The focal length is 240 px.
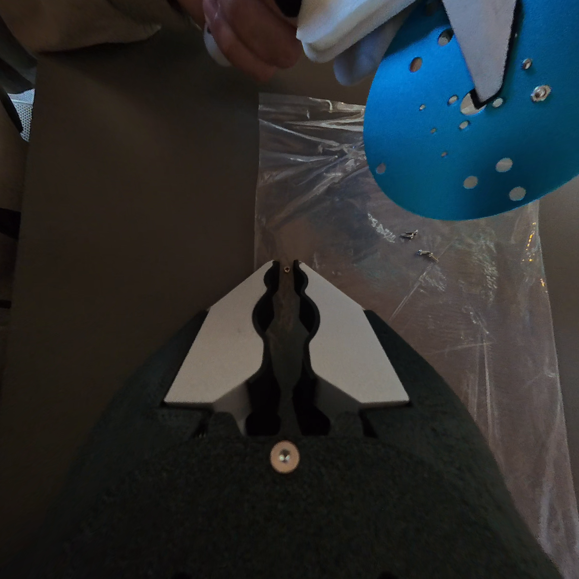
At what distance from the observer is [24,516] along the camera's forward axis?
0.13m

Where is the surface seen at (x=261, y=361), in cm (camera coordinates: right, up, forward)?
(-0.9, -2.2, 7.5)

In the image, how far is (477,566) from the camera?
0.04m

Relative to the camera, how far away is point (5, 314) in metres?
0.15

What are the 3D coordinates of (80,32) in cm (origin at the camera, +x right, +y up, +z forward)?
(-14.7, 18.2, 17.1)

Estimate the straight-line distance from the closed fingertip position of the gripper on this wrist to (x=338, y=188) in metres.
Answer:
0.06

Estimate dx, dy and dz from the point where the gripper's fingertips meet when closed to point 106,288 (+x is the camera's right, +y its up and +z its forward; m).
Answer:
(-0.114, -0.014, 0.000)

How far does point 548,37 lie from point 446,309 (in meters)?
0.12

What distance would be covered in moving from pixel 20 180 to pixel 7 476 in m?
0.18

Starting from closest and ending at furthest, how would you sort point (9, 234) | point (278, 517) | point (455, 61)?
point (278, 517) < point (455, 61) < point (9, 234)

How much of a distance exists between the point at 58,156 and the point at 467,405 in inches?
12.14

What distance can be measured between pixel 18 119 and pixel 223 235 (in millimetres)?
185

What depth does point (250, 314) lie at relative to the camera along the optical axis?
0.09 meters

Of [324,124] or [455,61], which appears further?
[324,124]

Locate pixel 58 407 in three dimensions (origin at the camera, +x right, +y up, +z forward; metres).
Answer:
(-0.134, -0.068, 0.140)

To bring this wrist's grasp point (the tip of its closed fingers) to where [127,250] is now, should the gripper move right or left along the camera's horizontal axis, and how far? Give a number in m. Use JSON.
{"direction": "left", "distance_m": 0.104}

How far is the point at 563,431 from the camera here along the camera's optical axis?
136mm

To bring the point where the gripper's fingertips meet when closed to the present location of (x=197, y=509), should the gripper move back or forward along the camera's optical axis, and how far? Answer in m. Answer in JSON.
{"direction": "back", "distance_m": 0.110}

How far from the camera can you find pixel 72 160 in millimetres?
168

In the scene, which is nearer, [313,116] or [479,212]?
[479,212]

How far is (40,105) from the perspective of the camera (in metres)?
0.18

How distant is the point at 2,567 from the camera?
0.13m

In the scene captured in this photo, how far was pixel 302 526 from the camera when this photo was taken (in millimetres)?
41

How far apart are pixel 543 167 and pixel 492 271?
0.09m

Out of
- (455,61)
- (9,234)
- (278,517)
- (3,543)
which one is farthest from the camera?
(9,234)

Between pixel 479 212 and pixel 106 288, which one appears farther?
pixel 106 288

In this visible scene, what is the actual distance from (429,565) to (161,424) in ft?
0.19
